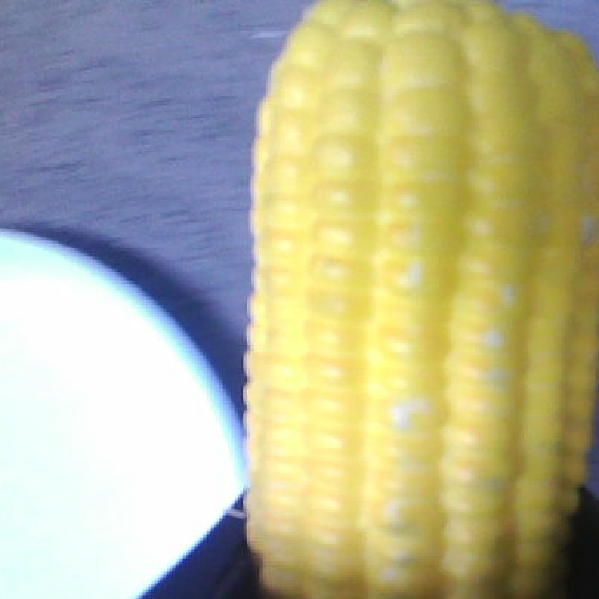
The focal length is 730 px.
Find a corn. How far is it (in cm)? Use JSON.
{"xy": [435, 178], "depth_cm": 7.7}
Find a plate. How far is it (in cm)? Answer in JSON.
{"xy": [86, 459], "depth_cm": 23.6}
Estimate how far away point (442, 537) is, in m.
0.080
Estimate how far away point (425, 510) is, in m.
0.080
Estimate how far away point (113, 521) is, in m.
0.235
